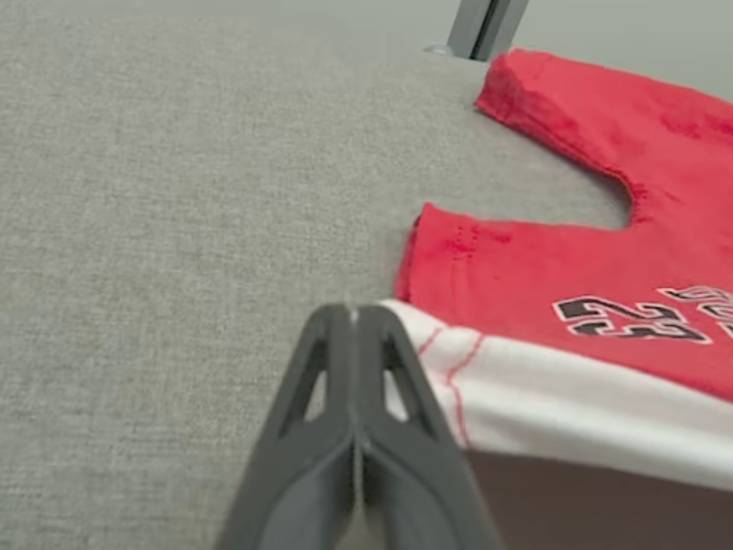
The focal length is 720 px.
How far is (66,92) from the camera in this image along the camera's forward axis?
0.27 m

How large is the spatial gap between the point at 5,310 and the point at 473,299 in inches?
5.05

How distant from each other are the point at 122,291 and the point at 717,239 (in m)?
0.22

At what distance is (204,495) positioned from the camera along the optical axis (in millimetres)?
160

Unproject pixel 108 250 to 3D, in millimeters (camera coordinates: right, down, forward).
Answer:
(-74, -7, 208)

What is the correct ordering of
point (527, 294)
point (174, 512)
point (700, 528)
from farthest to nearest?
point (527, 294)
point (700, 528)
point (174, 512)

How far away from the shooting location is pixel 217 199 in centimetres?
23.8

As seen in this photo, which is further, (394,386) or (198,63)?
(198,63)

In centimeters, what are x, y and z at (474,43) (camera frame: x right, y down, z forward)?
(11.4, -24.3, 74.9)

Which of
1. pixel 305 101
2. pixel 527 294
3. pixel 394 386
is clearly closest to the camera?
pixel 394 386

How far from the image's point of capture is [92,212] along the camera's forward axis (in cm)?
22.0

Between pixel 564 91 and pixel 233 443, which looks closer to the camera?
pixel 233 443

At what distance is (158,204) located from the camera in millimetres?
230

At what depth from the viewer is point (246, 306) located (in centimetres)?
20.4

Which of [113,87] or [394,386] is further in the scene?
[113,87]

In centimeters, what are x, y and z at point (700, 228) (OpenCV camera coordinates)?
(13.0, -1.8, 27.8)

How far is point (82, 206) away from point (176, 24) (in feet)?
0.55

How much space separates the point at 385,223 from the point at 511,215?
0.05 metres

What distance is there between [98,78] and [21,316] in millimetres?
135

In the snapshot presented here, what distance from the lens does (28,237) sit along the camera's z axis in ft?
0.68

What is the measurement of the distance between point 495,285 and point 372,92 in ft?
0.47

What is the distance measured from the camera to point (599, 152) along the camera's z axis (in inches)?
12.25

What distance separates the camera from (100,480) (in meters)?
0.16
